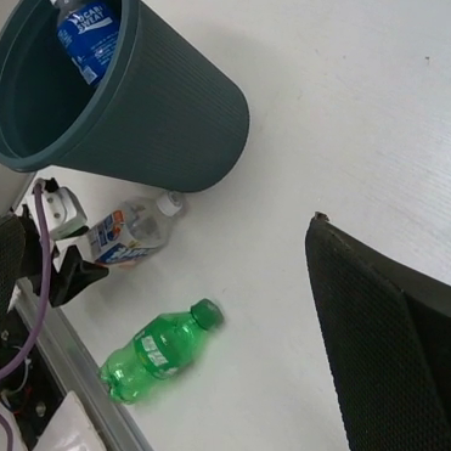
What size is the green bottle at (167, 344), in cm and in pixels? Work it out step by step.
Physical span: about 16.1 cm
Edge pixels: (110, 391), (216, 305)
Apparent span = sqrt((216 - 110)^2 + (391 - 305)^2) = 136 px
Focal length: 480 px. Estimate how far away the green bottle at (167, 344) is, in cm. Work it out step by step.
Depth = focal length * physical span / apparent span = 480 * 16.1 / 136 = 56.8 cm
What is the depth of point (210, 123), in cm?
52.7
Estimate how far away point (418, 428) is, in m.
0.078
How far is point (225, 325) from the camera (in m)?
0.543
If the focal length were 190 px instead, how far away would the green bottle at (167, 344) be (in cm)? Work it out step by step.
Depth = focal length * physical span / apparent span = 190 * 16.1 / 136 = 22.5 cm
